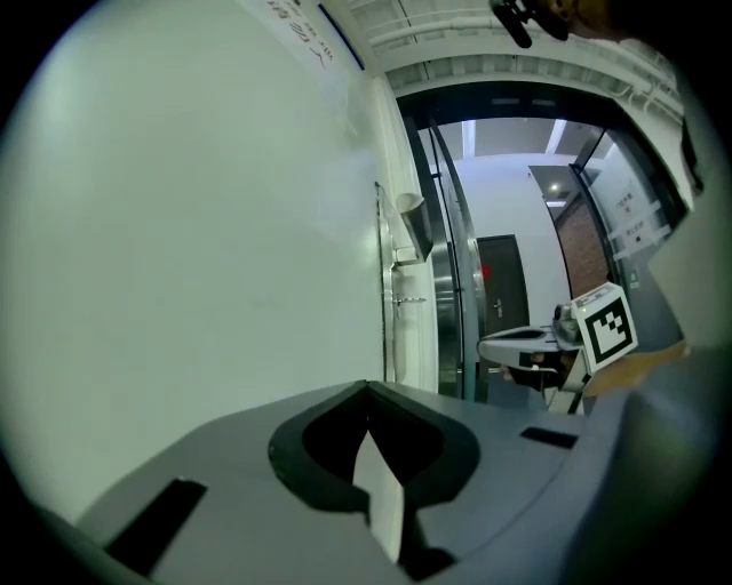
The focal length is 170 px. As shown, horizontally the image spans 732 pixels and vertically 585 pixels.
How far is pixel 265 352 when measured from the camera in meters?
0.076

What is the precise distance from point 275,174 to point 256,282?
0.069 meters

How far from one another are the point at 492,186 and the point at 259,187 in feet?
14.409

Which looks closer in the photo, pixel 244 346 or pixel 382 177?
pixel 244 346

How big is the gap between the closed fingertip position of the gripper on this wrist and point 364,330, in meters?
0.069

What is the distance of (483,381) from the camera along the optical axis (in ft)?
1.596

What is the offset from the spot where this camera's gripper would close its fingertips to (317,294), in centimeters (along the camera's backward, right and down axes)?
(-0.8, -4.1, -5.2)

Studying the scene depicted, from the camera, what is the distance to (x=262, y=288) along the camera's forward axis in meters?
0.079

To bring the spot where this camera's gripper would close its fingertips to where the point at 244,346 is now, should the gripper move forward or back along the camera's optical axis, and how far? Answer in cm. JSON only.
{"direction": "back", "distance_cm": 4.3}

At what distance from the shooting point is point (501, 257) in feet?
8.559

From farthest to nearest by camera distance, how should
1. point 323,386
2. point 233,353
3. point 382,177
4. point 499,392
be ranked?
point 499,392, point 382,177, point 323,386, point 233,353

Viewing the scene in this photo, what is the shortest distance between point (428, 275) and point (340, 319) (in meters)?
0.272

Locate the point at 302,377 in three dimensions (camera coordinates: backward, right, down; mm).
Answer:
(-95, -38, 52)

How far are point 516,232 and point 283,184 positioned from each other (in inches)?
154.67

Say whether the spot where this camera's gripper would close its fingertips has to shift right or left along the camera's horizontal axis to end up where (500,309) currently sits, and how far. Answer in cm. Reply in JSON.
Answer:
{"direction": "right", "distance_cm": 231.5}

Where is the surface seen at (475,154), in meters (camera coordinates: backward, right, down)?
(-2.912, 2.512, -3.150)

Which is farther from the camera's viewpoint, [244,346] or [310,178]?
[310,178]

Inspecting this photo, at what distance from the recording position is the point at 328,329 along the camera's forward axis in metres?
0.126

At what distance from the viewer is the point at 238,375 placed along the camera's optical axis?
6.2cm

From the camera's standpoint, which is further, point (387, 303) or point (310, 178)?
point (387, 303)

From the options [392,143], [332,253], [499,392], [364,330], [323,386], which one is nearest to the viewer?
[323,386]

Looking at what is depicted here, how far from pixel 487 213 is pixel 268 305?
3968 mm

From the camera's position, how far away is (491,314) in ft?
8.414

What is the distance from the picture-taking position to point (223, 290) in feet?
0.202

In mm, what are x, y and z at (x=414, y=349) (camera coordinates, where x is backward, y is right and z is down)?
(-281, 85, 97)

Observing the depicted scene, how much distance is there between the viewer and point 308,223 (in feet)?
0.375

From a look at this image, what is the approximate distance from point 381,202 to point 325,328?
22.4 centimetres
